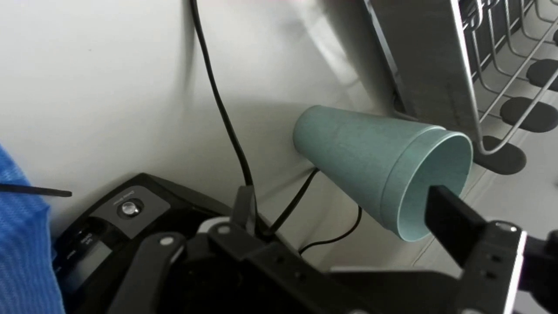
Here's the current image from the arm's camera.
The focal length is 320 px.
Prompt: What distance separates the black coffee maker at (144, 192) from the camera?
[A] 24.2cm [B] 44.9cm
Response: [A] 24.2cm

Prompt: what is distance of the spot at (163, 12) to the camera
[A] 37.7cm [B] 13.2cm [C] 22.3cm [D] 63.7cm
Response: [C] 22.3cm

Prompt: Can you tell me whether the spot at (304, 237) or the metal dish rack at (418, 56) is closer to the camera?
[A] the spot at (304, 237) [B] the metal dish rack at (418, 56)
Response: [B] the metal dish rack at (418, 56)

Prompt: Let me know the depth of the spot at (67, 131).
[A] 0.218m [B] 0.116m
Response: [A] 0.218m

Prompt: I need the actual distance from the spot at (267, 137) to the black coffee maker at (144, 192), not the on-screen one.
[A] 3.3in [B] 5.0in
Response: [B] 5.0in

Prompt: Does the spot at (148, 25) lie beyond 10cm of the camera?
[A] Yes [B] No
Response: [A] Yes

